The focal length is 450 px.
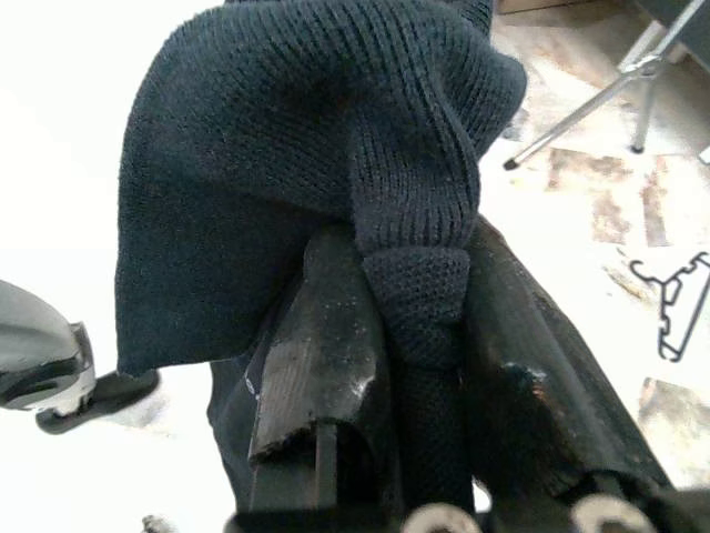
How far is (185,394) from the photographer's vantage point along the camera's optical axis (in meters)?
0.739

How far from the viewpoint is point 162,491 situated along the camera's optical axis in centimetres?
67.3

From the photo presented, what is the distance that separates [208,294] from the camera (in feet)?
0.341

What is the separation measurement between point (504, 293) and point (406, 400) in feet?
0.067

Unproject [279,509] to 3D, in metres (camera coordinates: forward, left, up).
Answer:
(0.063, 0.011, -0.035)

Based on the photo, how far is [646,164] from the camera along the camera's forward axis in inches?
47.14

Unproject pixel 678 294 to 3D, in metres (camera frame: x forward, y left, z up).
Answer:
(1.016, -0.736, -0.075)

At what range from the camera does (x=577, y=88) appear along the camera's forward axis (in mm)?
1319

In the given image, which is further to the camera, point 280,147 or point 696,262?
point 696,262

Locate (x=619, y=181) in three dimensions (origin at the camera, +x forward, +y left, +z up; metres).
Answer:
(1.156, -0.684, 0.210)

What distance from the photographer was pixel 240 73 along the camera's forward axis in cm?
6.4

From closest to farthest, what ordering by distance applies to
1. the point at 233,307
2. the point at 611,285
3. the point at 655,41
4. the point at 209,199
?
the point at 209,199
the point at 233,307
the point at 611,285
the point at 655,41

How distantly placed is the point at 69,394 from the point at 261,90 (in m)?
0.547

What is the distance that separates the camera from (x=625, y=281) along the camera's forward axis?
1012 millimetres

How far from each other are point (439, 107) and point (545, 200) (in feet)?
3.711

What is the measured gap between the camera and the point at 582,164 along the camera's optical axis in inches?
45.91

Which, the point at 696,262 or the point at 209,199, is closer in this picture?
the point at 209,199

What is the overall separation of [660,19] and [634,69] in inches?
16.01

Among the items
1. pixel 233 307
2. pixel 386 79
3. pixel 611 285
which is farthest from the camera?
pixel 611 285

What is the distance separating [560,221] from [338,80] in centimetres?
112.1

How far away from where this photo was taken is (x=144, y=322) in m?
0.108

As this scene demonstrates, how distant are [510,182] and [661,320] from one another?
0.452 metres

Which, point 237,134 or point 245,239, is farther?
point 245,239
